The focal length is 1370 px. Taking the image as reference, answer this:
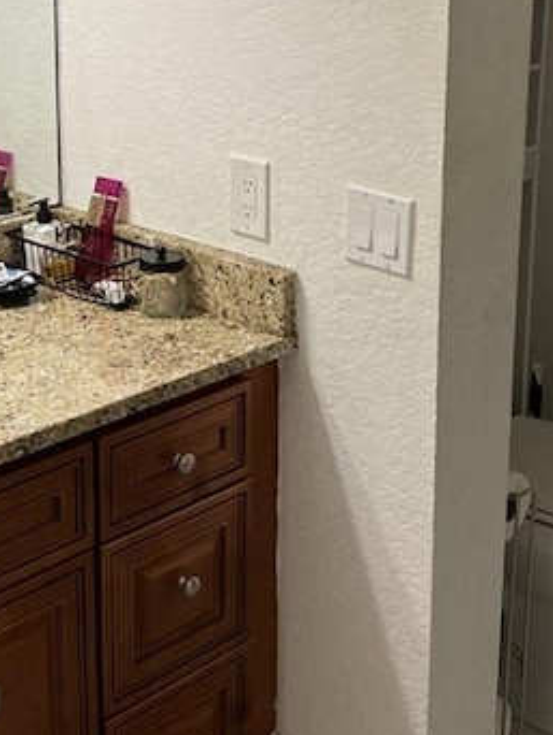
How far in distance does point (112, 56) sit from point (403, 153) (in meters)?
0.61

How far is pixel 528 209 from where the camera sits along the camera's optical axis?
2873 mm

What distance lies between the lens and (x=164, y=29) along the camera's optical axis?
214 centimetres

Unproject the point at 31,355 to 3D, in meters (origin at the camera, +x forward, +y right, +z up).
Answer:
(2.02, -0.36, 0.02)

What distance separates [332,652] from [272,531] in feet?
0.69

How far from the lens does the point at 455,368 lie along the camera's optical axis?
1.99 meters

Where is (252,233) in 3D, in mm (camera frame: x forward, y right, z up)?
(2125, -37, 209)

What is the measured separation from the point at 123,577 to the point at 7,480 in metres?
0.29

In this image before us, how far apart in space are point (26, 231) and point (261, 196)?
49cm

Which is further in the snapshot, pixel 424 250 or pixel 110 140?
pixel 110 140

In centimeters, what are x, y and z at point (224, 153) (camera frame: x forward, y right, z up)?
(212, -8, 33)

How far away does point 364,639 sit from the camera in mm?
2217

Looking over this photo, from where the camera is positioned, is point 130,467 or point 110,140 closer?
point 130,467

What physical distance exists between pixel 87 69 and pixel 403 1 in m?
0.68

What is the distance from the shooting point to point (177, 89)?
7.08 feet

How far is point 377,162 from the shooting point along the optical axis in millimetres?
1925

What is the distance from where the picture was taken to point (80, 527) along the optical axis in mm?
1912

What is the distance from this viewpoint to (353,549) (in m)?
2.18

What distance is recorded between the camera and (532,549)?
8.35ft

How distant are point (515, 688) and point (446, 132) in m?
1.22
